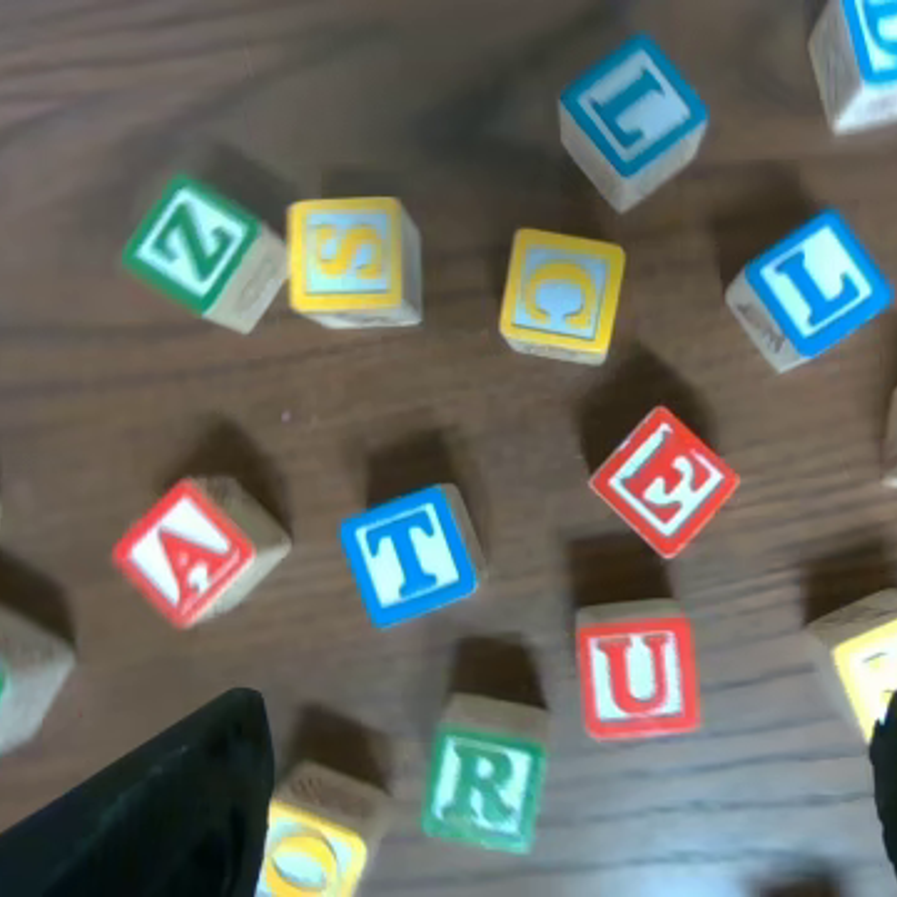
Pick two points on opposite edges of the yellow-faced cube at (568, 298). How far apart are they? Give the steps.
Actual size ≈ 3.0 cm
Opposite edges: (506, 287), (616, 307)
Size in pixels = √((616 - 506)² + (307 - 287)²) = 112 px
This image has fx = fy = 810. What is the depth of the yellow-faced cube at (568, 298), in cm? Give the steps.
Depth = focal length × actual size / size in pixels = 810 × 3.0 / 112 = 21.7 cm
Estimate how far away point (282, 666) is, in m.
0.244
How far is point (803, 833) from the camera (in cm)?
24.2
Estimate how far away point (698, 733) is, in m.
0.243
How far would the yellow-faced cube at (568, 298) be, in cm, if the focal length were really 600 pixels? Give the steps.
Depth = focal length × actual size / size in pixels = 600 × 3.0 / 112 = 16.1 cm
